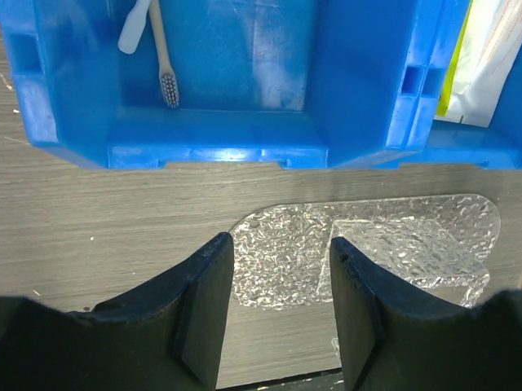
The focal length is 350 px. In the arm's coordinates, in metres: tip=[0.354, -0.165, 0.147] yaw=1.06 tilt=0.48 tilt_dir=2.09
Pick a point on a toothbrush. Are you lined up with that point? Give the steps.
Toothbrush: pixel (167, 75)
Spot straight below the gripper: (238, 146)
Offset right in the image ≈ -0.041 m
Offset up in the image ≈ 0.054 m
Image right, in the arm's axes = (cos(yaw), sin(yaw)) = (cos(1.06), sin(1.06)) = (0.489, 0.872)
Image up, in the arm's axes = (-sin(yaw), cos(yaw)) = (-0.872, 0.489)
Move = offset right × image right + offset up × image up = -0.041 × (0.489, 0.872) + 0.054 × (-0.872, 0.489) = (-0.067, -0.009) m
New position = tip + move = (0.354, -0.165) + (-0.067, -0.009) = (0.287, -0.174) m
Length of the move = √((-0.067)² + (-0.009)²) = 0.068 m
Lined up (within 0.02 m)? 0.068 ≥ 0.02, so no
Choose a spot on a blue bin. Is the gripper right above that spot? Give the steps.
Blue bin: pixel (311, 75)
Spot straight below the gripper: (238, 146)
Offset right in the image ≈ 0.053 m
Offset up in the image ≈ 0.049 m
Image right, in the arm's axes = (cos(yaw), sin(yaw)) = (cos(1.06), sin(1.06)) = (0.489, 0.872)
Image up, in the arm's axes = (-sin(yaw), cos(yaw)) = (-0.872, 0.489)
Move = offset right × image right + offset up × image up = 0.053 × (0.489, 0.872) + 0.049 × (-0.872, 0.489) = (-0.017, 0.070) m
New position = tip + move = (0.354, -0.165) + (-0.017, 0.070) = (0.337, -0.095) m
Length of the move = √((-0.017)² + 0.070²) = 0.072 m
Lined up (within 0.02 m)? 0.072 ≥ 0.02, so no
